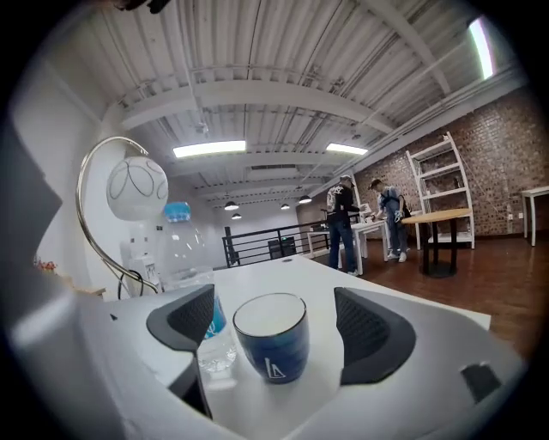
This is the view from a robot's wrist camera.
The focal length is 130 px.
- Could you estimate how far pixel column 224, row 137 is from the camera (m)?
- 2.34 metres
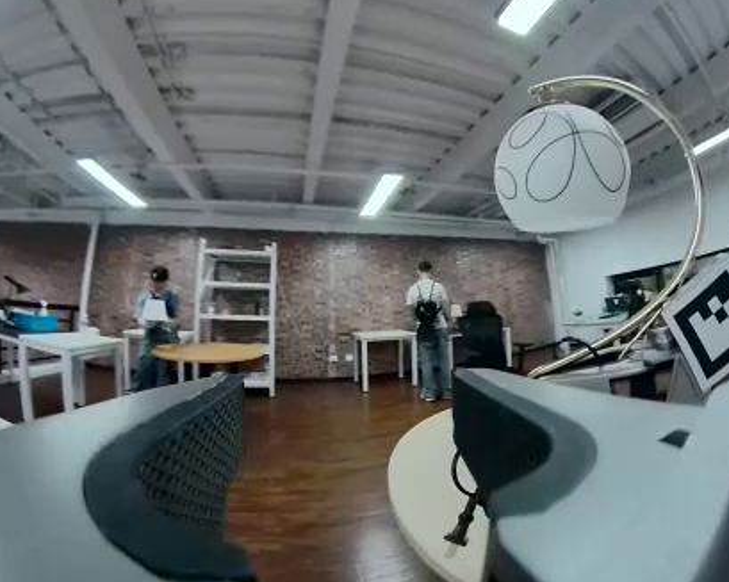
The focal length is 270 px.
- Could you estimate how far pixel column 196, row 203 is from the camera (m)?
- 3.43 metres
